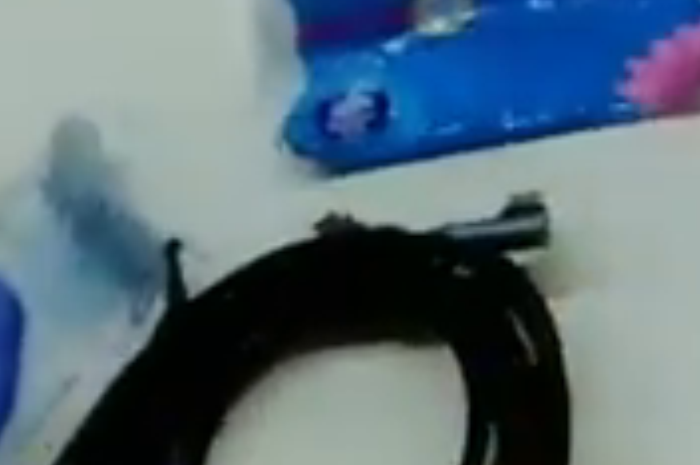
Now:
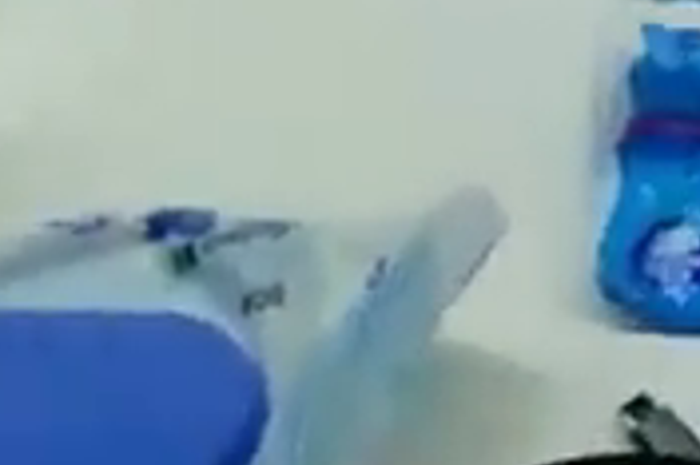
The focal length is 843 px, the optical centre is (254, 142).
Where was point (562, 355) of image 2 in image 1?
[274, 211]
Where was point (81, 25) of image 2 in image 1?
out of view
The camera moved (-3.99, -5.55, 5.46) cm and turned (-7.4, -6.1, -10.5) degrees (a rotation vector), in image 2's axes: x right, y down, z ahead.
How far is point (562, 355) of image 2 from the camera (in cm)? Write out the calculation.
Same point in image 1: (274, 211)
Lens distortion: too large to triangulate
Depth by eye: about 17.5 cm
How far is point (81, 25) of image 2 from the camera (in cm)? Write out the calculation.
Same point in image 1: out of view, so can't triangulate
Depth by eye: about 34.8 cm
